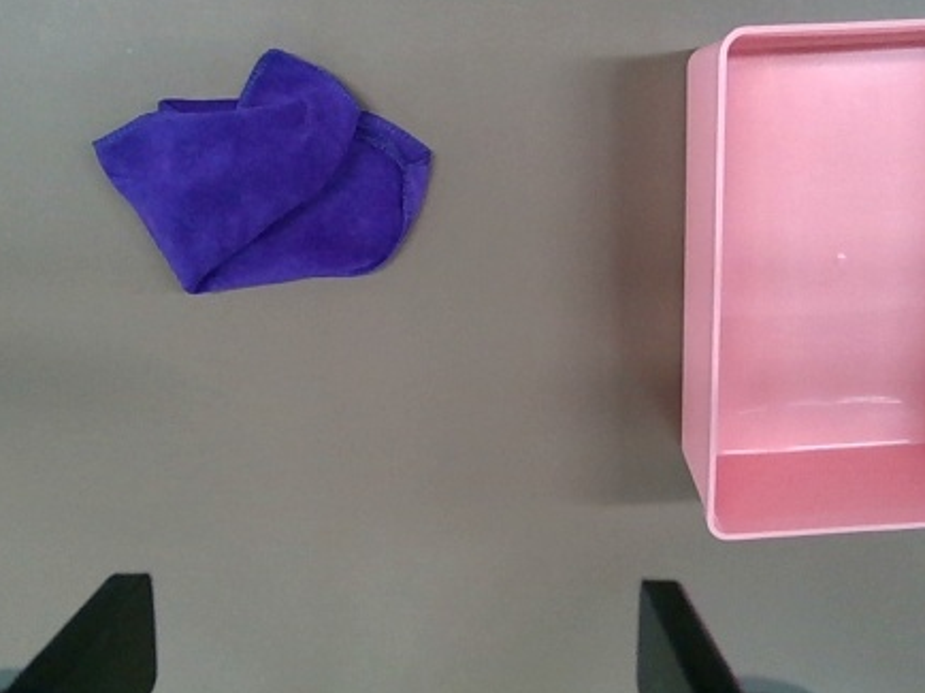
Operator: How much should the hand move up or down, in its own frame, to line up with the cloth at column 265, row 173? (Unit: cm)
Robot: 9.5 up
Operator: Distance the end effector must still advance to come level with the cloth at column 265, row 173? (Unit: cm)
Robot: 38.7
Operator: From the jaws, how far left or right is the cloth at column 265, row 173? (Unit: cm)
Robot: 11.2 to the left
